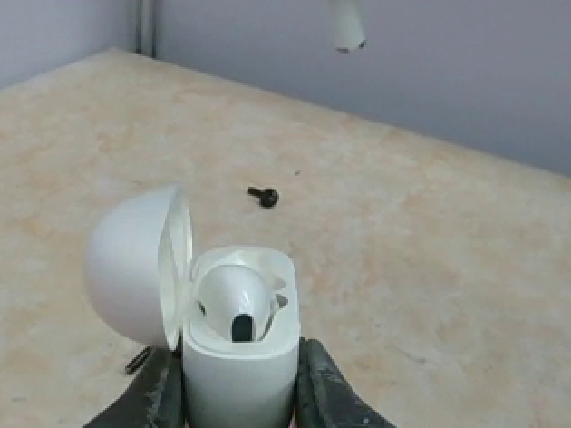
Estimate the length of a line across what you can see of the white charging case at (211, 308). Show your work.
Actual size ≈ 4.6 cm
Endpoints: (127, 202), (293, 411)
Size in the image = sqrt((293 - 127)^2 + (411 - 202)^2) = 267 px
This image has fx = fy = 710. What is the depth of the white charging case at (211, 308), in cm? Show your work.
Depth = focal length * actual size / size in the image = 710 * 4.6 / 267 = 12.2 cm
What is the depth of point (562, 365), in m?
0.459
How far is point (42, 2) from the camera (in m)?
0.782
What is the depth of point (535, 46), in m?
0.711
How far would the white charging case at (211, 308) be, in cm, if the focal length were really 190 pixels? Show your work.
Depth = focal length * actual size / size in the image = 190 * 4.6 / 267 = 3.3 cm
